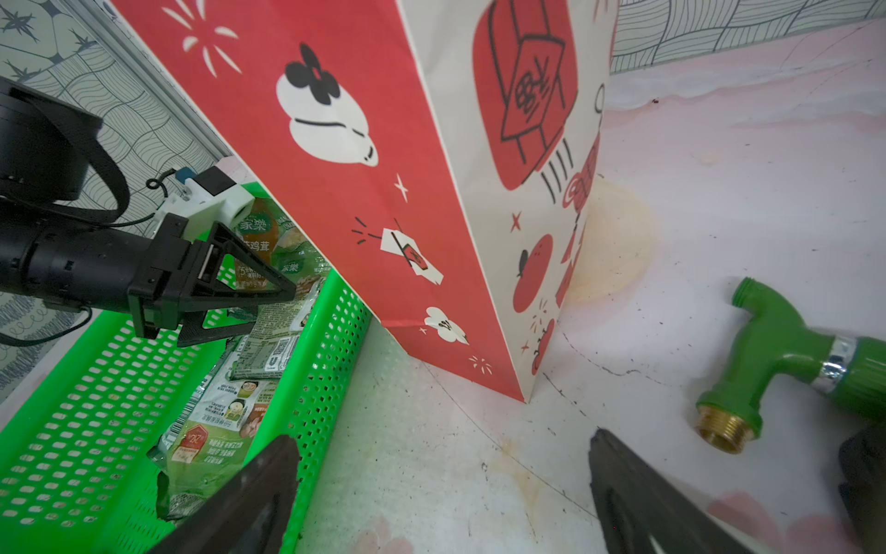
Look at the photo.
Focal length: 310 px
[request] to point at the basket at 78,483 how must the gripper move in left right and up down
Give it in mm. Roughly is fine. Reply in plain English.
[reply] Needs 301mm left and 175mm down to point at the basket at 78,483.
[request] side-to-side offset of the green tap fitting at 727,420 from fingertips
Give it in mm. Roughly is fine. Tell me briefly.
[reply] About 154mm right, I think.
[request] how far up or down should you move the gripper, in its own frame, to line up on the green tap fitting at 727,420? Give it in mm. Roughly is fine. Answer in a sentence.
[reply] The up/down move of the end effector in its own frame that lines it up with the green tap fitting at 727,420 is 53mm down.
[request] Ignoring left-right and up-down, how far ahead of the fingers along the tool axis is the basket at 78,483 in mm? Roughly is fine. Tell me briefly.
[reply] Looks like 92mm.
